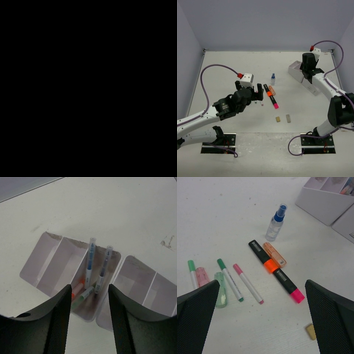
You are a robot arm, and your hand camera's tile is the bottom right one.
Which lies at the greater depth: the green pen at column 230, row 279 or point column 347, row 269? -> Point column 347, row 269 is farther.
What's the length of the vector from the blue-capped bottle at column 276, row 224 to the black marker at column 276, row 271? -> Close to 12.1 centimetres.
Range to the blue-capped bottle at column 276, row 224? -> I'd say 35.1 centimetres.
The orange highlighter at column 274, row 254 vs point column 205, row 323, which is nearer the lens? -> Point column 205, row 323.
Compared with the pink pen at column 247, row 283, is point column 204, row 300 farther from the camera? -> No.
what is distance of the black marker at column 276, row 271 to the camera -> 38.5 centimetres, roughly.
